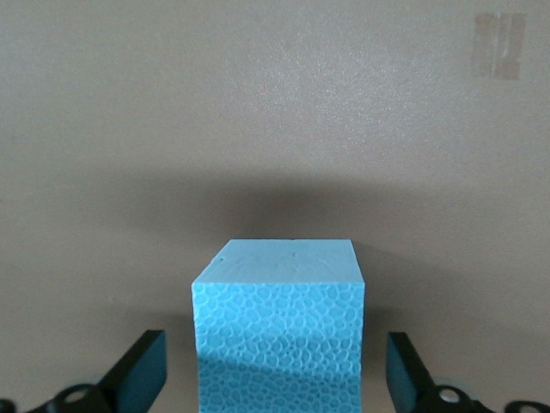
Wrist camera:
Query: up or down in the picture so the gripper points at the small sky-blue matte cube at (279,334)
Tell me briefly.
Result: Up in the wrist-cam view.
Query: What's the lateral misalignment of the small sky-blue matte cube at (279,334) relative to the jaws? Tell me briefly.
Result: It comes to 0.003 meters to the right.
